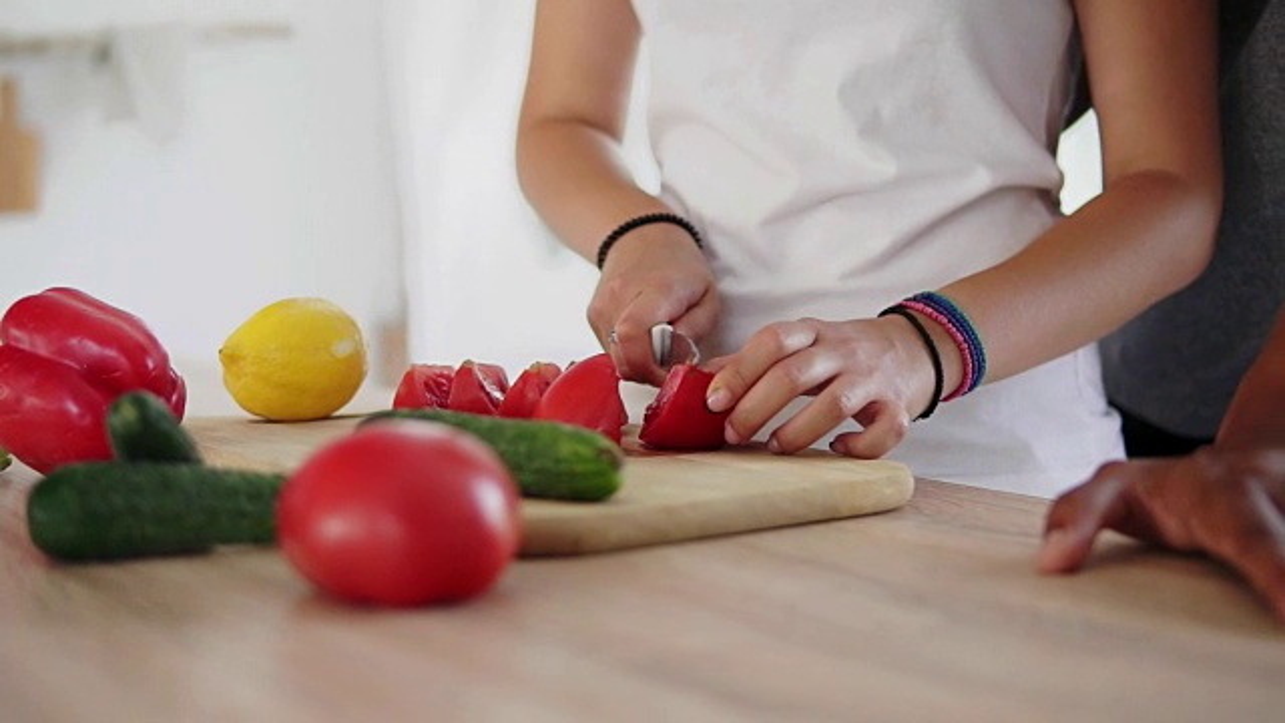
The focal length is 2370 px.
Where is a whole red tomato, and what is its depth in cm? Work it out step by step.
Position in the image: (400, 515)
Endpoints: (278, 519), (519, 513)
Apparent size = √((519 − 278)² + (519 − 513)²) = 241 px
Actual size ≈ 8.8 cm
Distance from the camera = focal length × actual size ÷ apparent size = 2370 × 8.8 ÷ 241 = 86.5 cm
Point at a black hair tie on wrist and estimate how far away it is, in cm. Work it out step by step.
Position in the image: (930, 352)
Endpoints: (902, 306), (936, 408)
Apparent size = √((936 − 902)² + (408 − 306)²) = 108 px
Actual size ≈ 5.5 cm
Distance from the camera = focal length × actual size ÷ apparent size = 2370 × 5.5 ÷ 108 = 120.7 cm
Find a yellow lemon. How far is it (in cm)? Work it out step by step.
Position in the image: (294, 360)
Endpoints: (223, 376), (364, 344)
Apparent size = √((364 − 223)² + (376 − 344)²) = 145 px
Actual size ≈ 8.0 cm
Distance from the camera = focal length × actual size ÷ apparent size = 2370 × 8.0 ÷ 145 = 130.8 cm
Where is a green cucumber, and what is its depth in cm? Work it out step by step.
Position in the image: (537, 452)
Endpoints: (368, 416), (621, 478)
Apparent size = √((621 − 368)² + (478 − 416)²) = 260 px
Actual size ≈ 10.9 cm
Distance from the camera = focal length × actual size ÷ apparent size = 2370 × 10.9 ÷ 260 = 99.4 cm
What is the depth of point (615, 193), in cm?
141.9
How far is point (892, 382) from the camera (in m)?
1.18
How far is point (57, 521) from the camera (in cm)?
93.9
